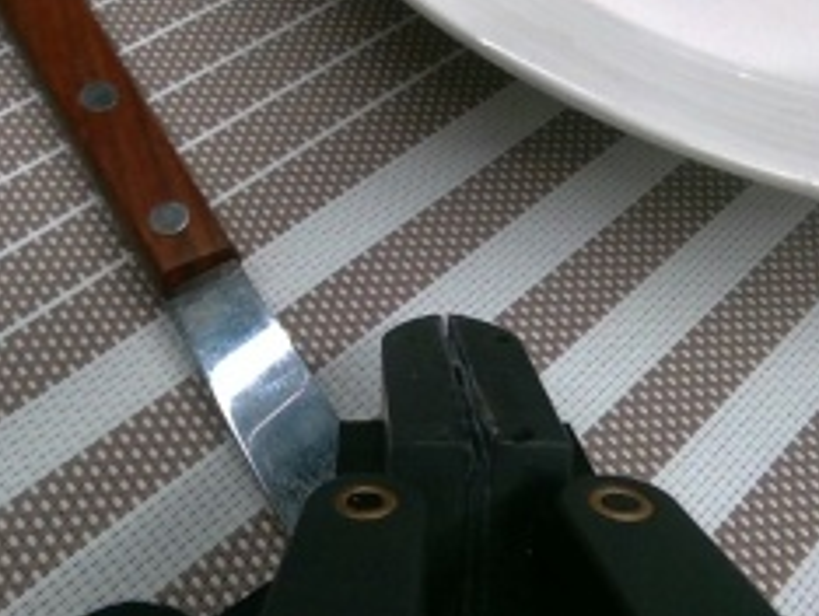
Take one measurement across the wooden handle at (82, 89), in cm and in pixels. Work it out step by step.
Actual span ~ 1.3 cm
Opposite edges: (56, 105), (123, 67)
Apparent span = sqrt((123 - 56)**2 + (105 - 67)**2) = 77 px
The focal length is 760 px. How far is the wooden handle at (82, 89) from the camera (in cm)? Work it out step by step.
Depth = focal length * actual span / apparent span = 760 * 1.3 / 77 = 12.8 cm
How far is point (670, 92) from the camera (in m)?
0.10
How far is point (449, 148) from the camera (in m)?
0.14
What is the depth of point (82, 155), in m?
0.13
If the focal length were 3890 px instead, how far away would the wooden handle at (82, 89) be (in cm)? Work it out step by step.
Depth = focal length * actual span / apparent span = 3890 * 1.3 / 77 = 65.7 cm
